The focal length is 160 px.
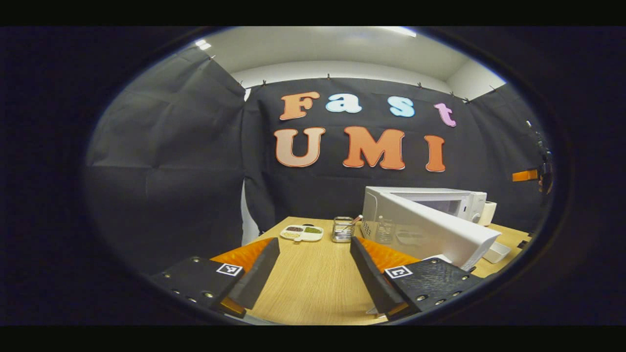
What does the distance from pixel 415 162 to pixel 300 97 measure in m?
0.908

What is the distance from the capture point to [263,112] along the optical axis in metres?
1.036

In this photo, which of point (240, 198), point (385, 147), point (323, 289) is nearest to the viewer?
point (323, 289)

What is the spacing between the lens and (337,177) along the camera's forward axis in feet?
2.937

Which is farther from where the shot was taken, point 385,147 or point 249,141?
point 249,141

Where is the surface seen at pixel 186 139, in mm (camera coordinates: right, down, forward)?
(-642, -228, 572)

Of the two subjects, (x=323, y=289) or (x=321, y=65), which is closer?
(x=323, y=289)

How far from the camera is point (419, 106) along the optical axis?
2.600 feet

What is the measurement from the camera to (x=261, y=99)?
1028mm

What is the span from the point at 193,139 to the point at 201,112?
0.652ft

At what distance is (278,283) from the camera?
0.912 feet

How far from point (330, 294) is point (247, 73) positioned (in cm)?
204.0

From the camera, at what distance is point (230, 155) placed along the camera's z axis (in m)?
0.923

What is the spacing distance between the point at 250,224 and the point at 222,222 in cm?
27.3

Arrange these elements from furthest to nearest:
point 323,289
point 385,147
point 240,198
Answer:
point 240,198
point 385,147
point 323,289

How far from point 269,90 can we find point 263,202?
100.2cm

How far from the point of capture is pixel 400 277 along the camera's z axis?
62 millimetres

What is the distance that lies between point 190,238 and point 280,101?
1.148 metres

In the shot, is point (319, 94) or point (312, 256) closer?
point (312, 256)

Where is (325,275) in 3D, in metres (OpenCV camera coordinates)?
(0.031, 0.276, 0.325)

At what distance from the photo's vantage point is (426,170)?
77.1cm

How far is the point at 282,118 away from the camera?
3.229 feet

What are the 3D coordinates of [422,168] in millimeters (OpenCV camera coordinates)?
(662, -72, 777)
